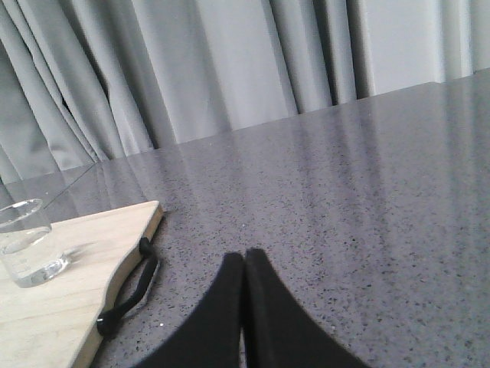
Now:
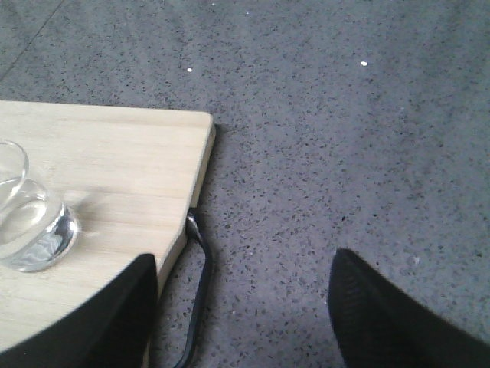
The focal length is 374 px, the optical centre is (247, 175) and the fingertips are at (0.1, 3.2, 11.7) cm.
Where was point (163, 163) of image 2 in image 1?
[126, 225]
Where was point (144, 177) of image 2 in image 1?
[114, 233]
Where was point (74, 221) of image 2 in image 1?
[66, 260]
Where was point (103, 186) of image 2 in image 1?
[89, 242]
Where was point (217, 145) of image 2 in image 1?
[166, 218]
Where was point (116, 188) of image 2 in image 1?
[96, 241]
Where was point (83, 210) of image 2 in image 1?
[74, 254]
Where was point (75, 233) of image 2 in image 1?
[65, 264]
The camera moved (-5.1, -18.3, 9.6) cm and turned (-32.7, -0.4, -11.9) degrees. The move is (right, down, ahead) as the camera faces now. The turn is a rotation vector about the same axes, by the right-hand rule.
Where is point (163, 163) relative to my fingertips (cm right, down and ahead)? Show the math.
Same point in image 1: (126, 225)
Lens distortion: small
With the camera's turn undone = (126, 225) rotated by (32.7, 0.4, 11.9) degrees = (131, -29)
Shift in y = -29 − 163 = -192 px
Pixels from centre = -29 − 175 = -204 px
Depth = (focal length × move down − pixels from centre × move ahead) / shift = (374 × (-18.3) − (-204) × 9.6) / (-192) = (-6844.2 − (-1958.4)) / (-192) = -4885.8 / (-192) = 25.4 cm
Right of the camera = (x − centre x) × depth / focal length = (163 − 247) × 25.4 / 374 = -5.7 cm
Down from the camera = (y − centre y) × depth / focal length = (163 − 175) × 25.4 / 374 = -0.8 cm
From the fingertips = (right, down, depth) − fingertips = (-5.7, -0.8, 25.4) − (0.1, 3.2, 11.7) = (-5.8, -4.0, 13.7) cm
Between the fingers? no
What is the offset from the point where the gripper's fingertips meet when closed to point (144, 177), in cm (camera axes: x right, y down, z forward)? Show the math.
Same point in image 1: (114, 233)
Lens distortion: small
With the camera's turn undone = (114, 233) rotated by (32.7, 0.4, 11.9) degrees = (118, -22)
Shift in y = -22 − 177 = -199 px
Pixels from centre = -22 − 175 = -197 px
Depth = (focal length × move down − pixels from centre × move ahead) / shift = (374 × (-18.3) − (-197) × 9.6) / (-199) = (-6844.2 − (-1891.2)) / (-199) = -4953 / (-199) = 24.9 cm
Right of the camera = (x − centre x) × depth / focal length = (144 − 247) × 24.9 / 374 = -6.9 cm
Down from the camera = (y − centre y) × depth / focal length = (177 − 175) × 24.9 / 374 = 0.1 cm
From the fingertips = (right, down, depth) − fingertips = (-6.9, 0.1, 24.9) − (0.1, 3.2, 11.7) = (-7.0, -3.1, 13.2) cm
Between the fingers? no
